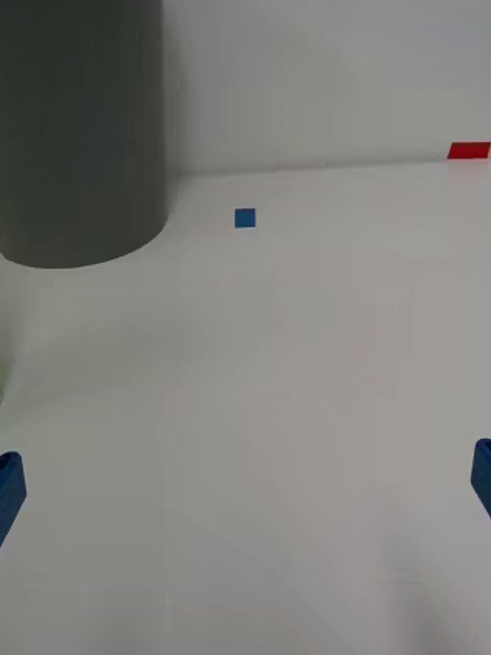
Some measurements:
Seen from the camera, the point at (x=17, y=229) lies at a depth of 0.480 metres.
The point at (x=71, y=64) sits 0.395 metres from the camera.
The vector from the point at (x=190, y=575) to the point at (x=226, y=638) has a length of 0.033 metres.
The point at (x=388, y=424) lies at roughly 0.348 metres from the camera.
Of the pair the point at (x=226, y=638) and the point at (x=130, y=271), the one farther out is the point at (x=130, y=271).
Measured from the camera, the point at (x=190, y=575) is 0.280 metres away.
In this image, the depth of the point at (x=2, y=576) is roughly 0.282 metres.
